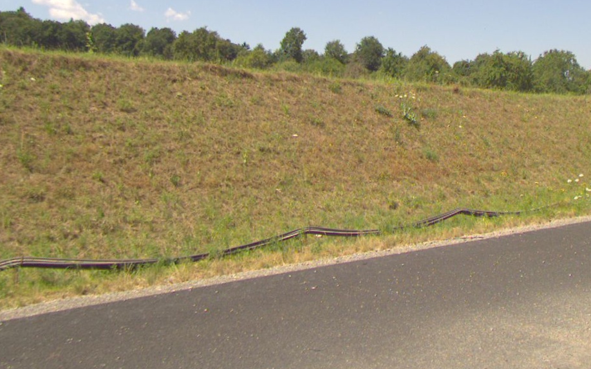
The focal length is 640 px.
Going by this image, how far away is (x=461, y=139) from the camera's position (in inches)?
677

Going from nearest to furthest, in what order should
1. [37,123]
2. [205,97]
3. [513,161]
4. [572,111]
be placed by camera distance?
[37,123] → [205,97] → [513,161] → [572,111]

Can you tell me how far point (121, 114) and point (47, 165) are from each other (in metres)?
2.21

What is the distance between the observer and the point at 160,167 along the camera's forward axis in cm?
1129

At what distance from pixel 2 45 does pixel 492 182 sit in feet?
36.7

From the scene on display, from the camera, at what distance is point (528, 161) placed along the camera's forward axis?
17.6 meters

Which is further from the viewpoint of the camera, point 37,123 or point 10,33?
point 10,33

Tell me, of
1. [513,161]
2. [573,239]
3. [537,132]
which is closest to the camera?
[573,239]

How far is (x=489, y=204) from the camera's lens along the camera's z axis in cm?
1342

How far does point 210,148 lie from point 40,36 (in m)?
4.10

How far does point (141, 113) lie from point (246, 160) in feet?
7.13

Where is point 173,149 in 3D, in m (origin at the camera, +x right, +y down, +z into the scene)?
(-2.22, -0.63, 11.83)

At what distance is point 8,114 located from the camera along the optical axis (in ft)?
35.7

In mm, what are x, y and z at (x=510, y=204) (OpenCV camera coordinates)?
(4859, 440, 14242)

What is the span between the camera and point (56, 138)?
10900 millimetres

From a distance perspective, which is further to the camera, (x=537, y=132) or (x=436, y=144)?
(x=537, y=132)

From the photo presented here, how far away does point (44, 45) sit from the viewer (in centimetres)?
1408

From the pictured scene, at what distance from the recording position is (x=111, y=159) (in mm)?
11004

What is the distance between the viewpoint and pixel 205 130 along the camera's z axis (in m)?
12.7

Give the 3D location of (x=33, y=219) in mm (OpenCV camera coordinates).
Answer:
(-3629, 453, 9194)

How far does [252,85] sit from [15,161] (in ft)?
20.3

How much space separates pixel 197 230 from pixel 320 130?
18.1ft

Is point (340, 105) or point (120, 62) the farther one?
point (340, 105)
